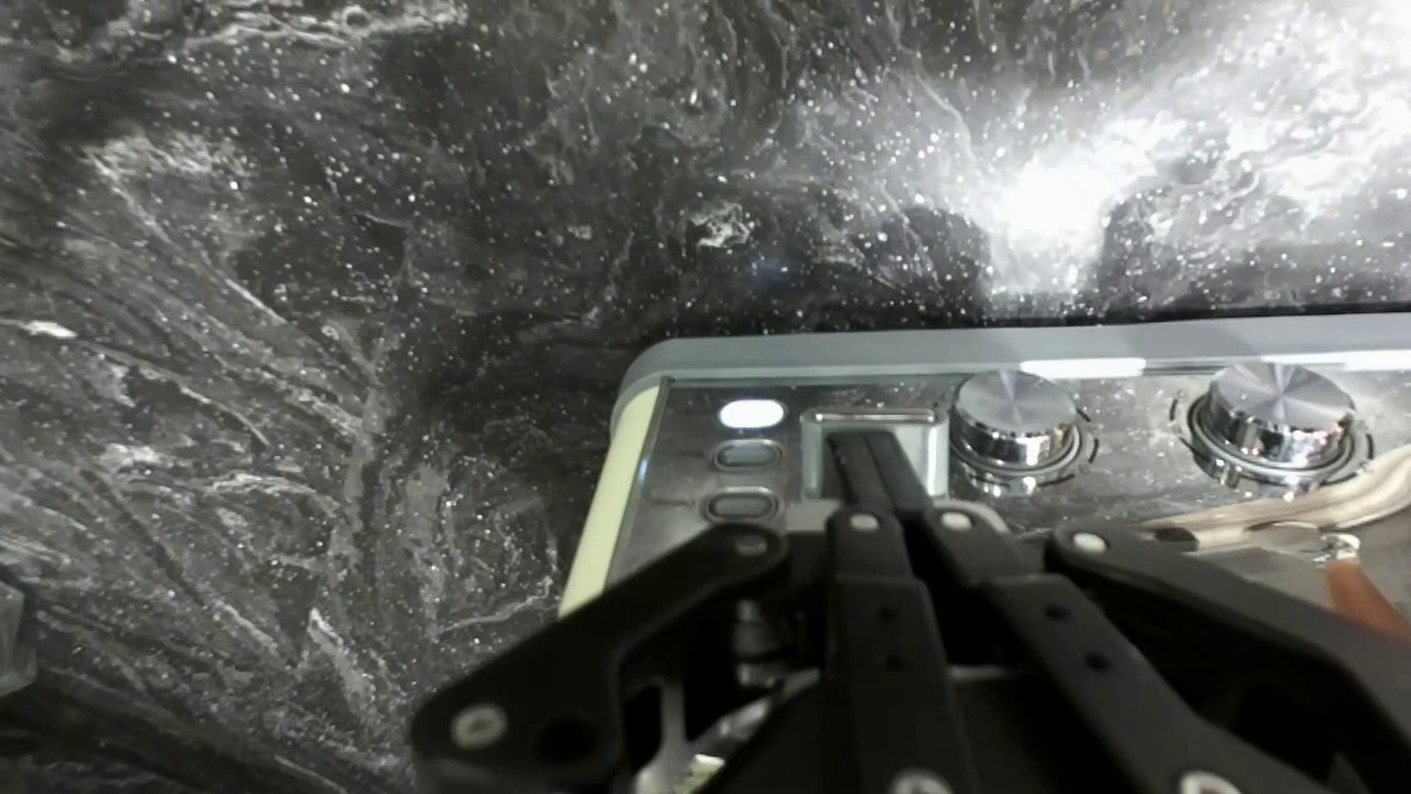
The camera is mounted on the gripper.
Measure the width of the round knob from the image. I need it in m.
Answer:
0.028
